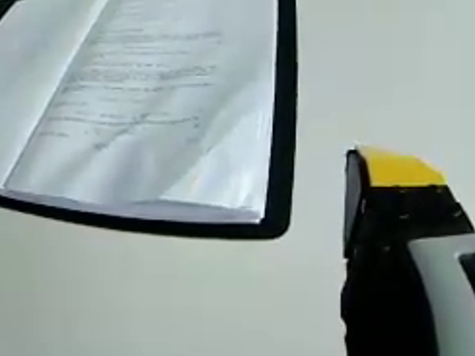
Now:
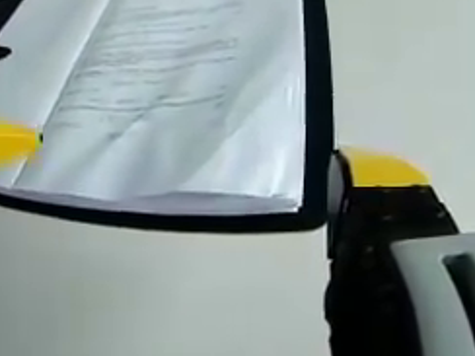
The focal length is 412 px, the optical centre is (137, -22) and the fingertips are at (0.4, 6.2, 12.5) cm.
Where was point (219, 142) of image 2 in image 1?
[195, 159]
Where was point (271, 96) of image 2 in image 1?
[243, 120]
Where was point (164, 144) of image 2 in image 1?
[146, 157]
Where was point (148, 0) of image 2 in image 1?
[135, 23]
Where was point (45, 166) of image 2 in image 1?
[34, 170]
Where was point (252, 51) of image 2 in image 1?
[227, 79]
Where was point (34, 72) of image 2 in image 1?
[21, 80]
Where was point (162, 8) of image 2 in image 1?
[147, 32]
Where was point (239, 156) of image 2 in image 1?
[213, 172]
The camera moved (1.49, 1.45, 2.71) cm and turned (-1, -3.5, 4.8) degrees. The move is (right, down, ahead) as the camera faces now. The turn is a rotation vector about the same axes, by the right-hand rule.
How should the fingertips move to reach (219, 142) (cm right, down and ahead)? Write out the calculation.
In image 1: (195, 159)
Lens distortion: too large to triangulate
Depth ≈ 19.9 cm
Right of the camera ≈ 4.2 cm
Down from the camera ≈ 8.6 cm
Offset = (right, down, depth) − fingertips = (4.2, 8.6, 19.9) − (0.4, 6.2, 12.5) = (3.8, 2.4, 7.4) cm
Is that point where the fingertips would close? no
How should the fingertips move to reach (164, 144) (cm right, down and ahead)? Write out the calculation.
In image 1: (146, 157)
Lens distortion: large, but it has little effect on this depth
Corrected for the turn = (146, 157) rotated by (1, 3.5, -4.8) degrees = (186, 147)
Parallax in x = 186 − 164 = 22 px
Pixels from centre = 186 − 137 = 49 px
Depth = (focal length × move right − pixels from centre × move ahead) / parallax = (412 × 1.49 − 49 × 2.71) / 22 = (613.88 − 132.79) / 22 = 481.09 / 22 = 21.9 cm
Right of the camera ≈ 1.5 cm
Down from the camera ≈ 9.4 cm
Offset = (right, down, depth) − fingertips = (1.5, 9.4, 21.9) − (0.4, 6.2, 12.5) = (1.1, 3.2, 9.4) cm
Is that point where the fingertips would close? no
